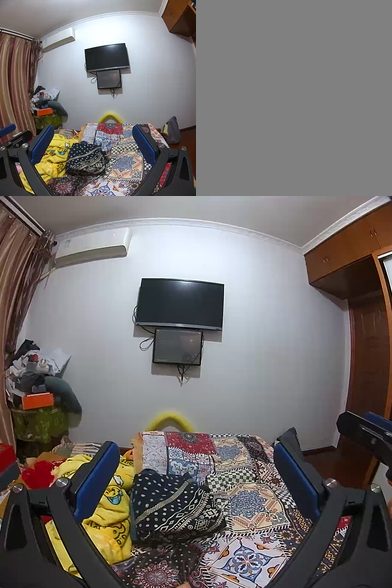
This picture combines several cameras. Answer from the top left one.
(1) The spot at pixel x=76, y=176 or the spot at pixel x=113, y=136, which one's closer?
Solution: The spot at pixel x=76, y=176.
(2) In this picture, how far from the camera is the spot at pixel x=19, y=140, in centimetres?
Solution: 9.2 centimetres.
(3) Please determine whether the spot at pixel x=98, y=116 is closer to the camera than the spot at pixel x=38, y=164.
Solution: No.
(4) How far is the spot at pixel x=108, y=32 from where the picture was taken, in centimetres?
Solution: 141.2 centimetres.
(5) Guess how far the spot at pixel x=74, y=128 is from the lens. Report lengths in centimetres.
Solution: 181.2 centimetres.
